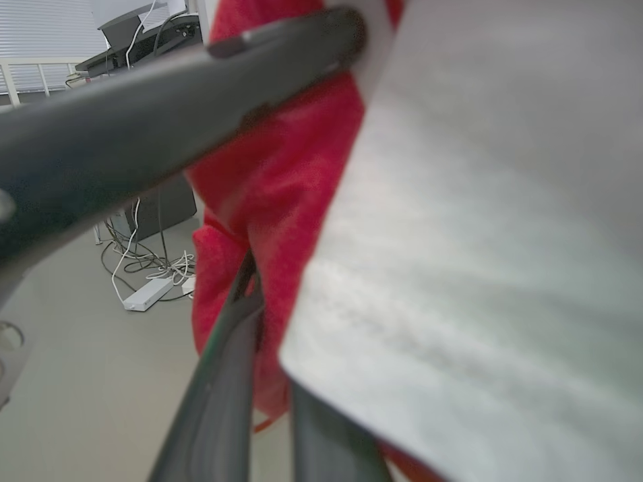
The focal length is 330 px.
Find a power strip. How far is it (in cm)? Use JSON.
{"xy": [147, 295], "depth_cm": 124.5}
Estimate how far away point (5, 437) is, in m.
0.760
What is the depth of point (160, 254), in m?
1.698
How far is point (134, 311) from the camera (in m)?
1.215
